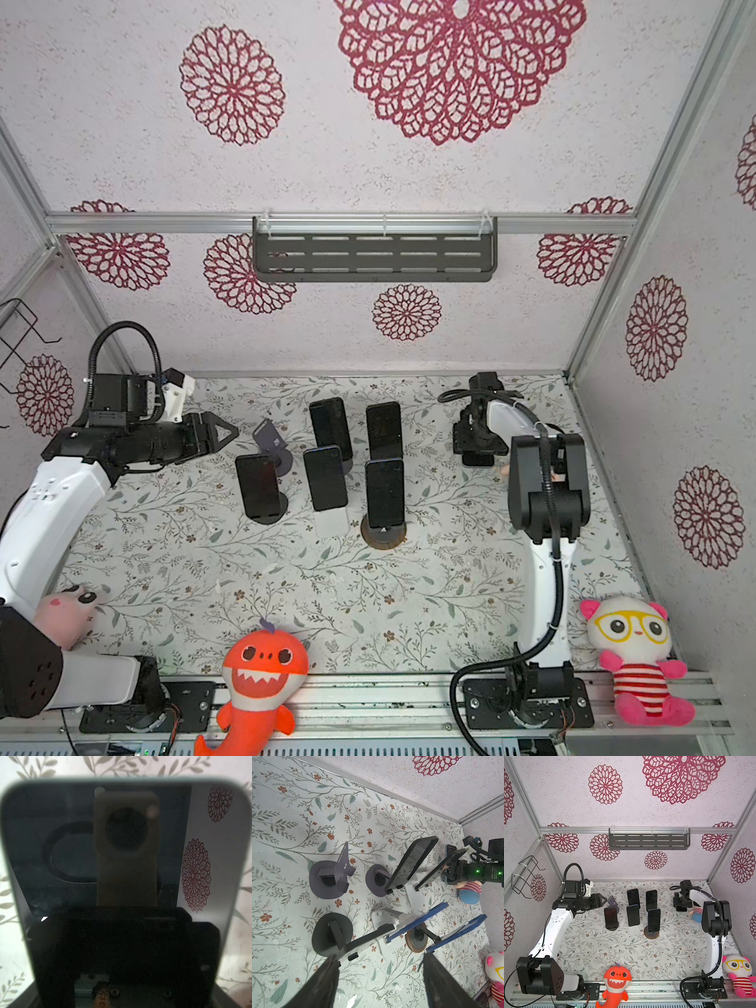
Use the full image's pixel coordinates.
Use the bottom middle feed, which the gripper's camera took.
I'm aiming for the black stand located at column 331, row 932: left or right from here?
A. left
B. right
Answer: A. left
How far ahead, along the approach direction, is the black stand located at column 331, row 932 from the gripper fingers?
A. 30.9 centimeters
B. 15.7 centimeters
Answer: B. 15.7 centimeters
